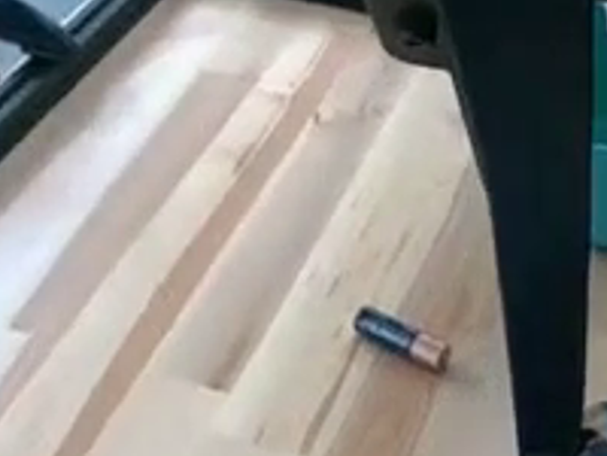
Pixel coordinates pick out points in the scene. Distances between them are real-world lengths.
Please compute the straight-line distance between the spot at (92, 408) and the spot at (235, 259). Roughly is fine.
4 inches
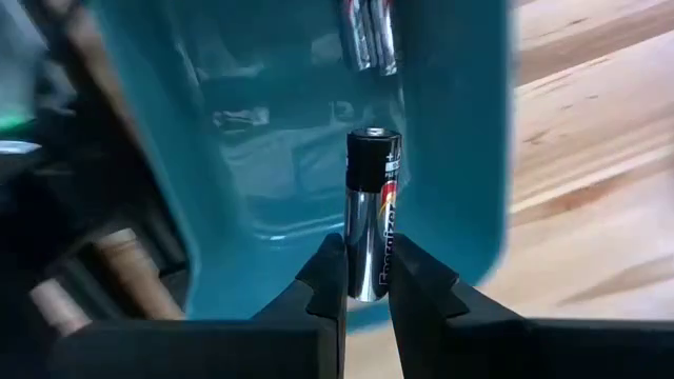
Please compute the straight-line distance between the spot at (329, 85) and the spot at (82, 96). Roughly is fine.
5 inches
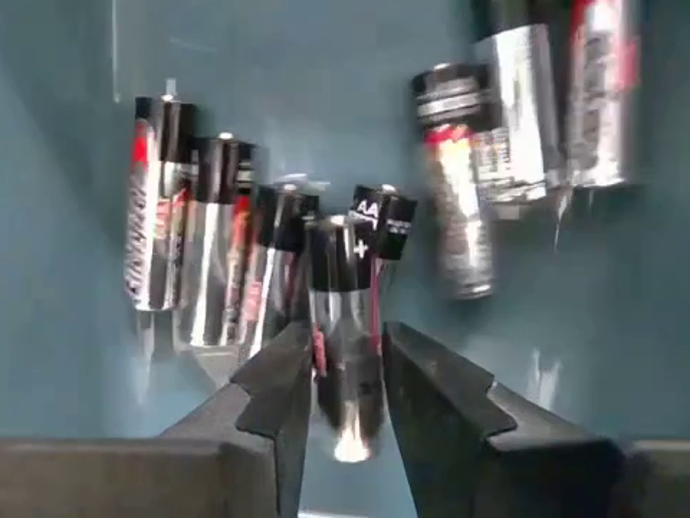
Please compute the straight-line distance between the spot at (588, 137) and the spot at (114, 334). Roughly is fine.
5 inches
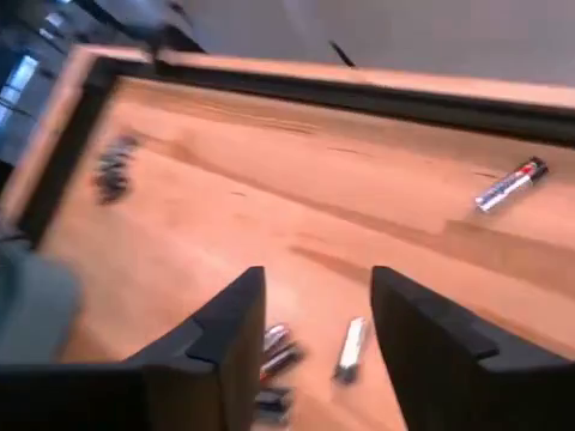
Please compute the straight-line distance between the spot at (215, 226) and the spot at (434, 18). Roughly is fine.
51 inches
